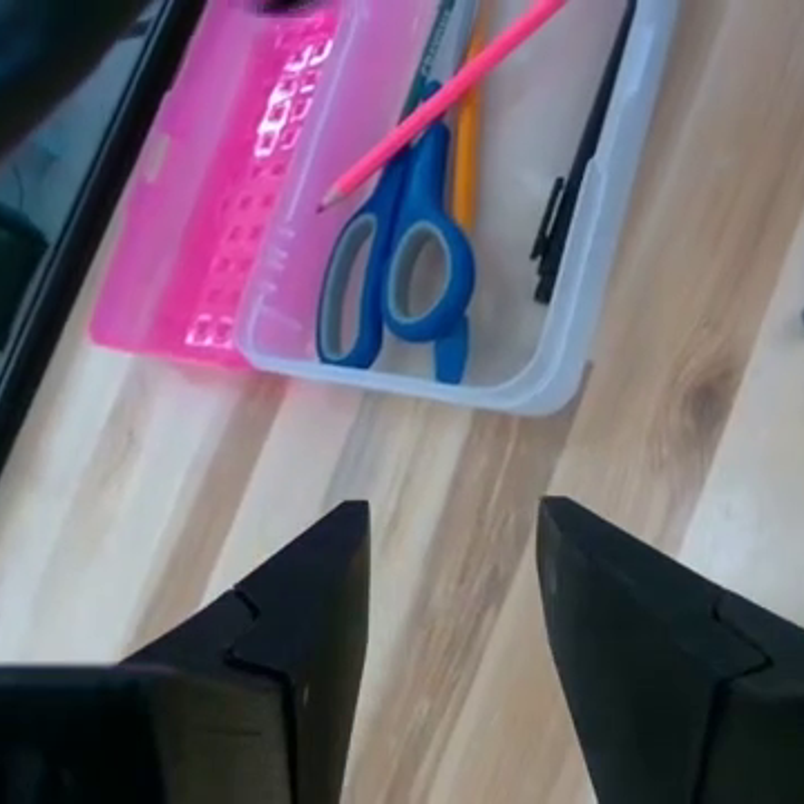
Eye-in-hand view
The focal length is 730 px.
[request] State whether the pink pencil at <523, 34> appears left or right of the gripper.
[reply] Right.
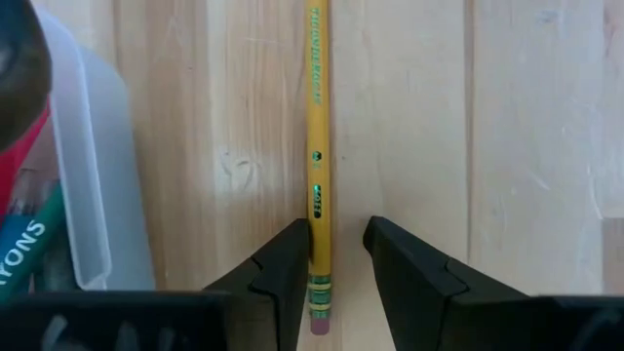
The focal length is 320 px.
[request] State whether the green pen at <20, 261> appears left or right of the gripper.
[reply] Left.
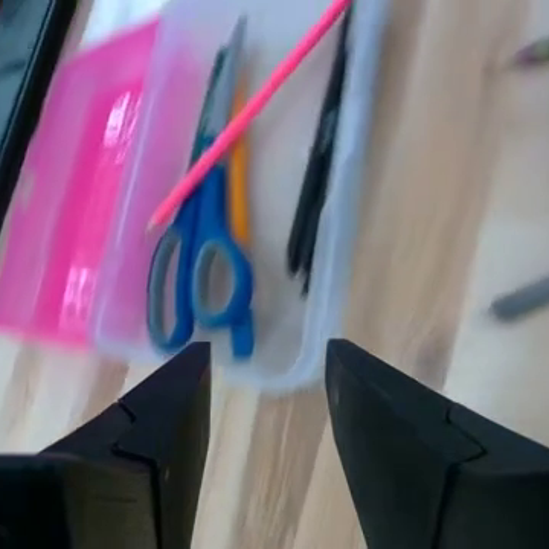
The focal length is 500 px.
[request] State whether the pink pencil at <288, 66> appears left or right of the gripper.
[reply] Right.
